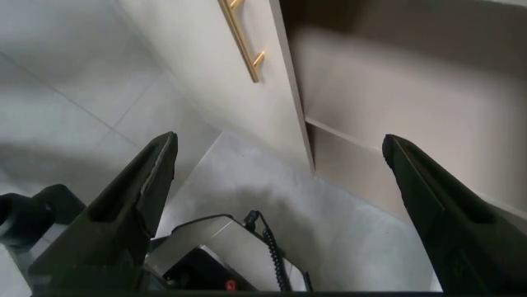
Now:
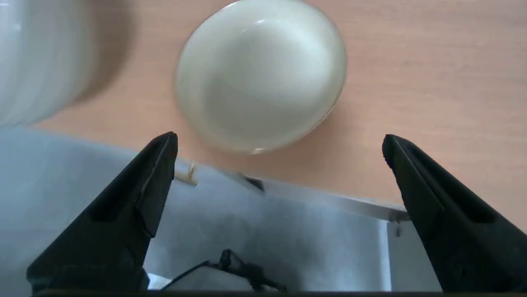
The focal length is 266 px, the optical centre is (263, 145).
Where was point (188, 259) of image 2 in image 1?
[214, 213]
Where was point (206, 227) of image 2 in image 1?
[243, 188]
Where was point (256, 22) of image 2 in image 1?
out of view
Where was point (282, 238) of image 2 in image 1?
[318, 225]
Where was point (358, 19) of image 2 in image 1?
out of view
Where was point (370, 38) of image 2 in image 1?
out of view
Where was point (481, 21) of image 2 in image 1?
out of view
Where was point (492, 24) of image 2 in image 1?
out of view
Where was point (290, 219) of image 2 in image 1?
[333, 208]
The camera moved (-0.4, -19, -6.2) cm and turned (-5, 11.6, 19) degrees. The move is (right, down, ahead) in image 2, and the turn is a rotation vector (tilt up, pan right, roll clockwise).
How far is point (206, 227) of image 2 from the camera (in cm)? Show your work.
Match in image 1: (243, 188)
Lens distortion: small
Corrected for the turn = (243, 188) rotated by (5, -11.6, -19) degrees = (201, 179)
Disparity in y = 179 - 227 = -48 px
Pixels from centre = 179 - 145 = 34 px
Depth = (focal length × move down - pixels from centre × move ahead) / disparity = (266 × (-19) - 34 × (-6.2)) / (-48) = (-5054 - (-210.8)) / (-48) = -4843.2 / (-48) = 100.9 cm
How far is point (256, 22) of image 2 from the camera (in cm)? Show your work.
Match in image 1: out of view, so can't triangulate
Estimated depth ≈ 26.4 cm
